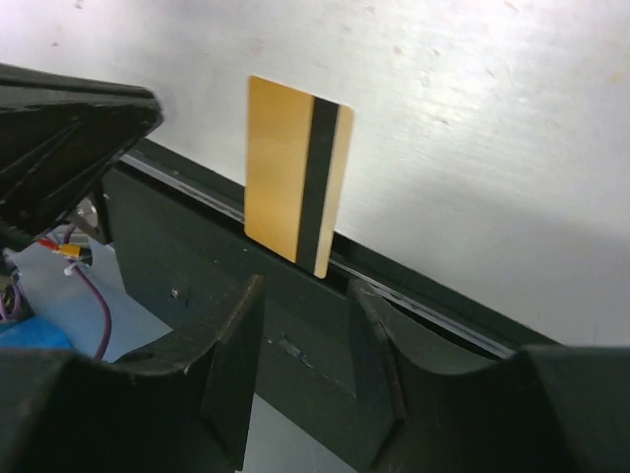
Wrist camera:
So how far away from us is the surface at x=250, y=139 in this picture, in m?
0.183 meters
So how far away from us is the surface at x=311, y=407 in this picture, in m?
0.246 meters
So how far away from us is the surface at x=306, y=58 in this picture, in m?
0.146 meters
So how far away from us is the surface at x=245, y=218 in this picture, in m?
0.210 meters
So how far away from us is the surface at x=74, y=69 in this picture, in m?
0.255 meters
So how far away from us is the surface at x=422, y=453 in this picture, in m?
0.062 meters
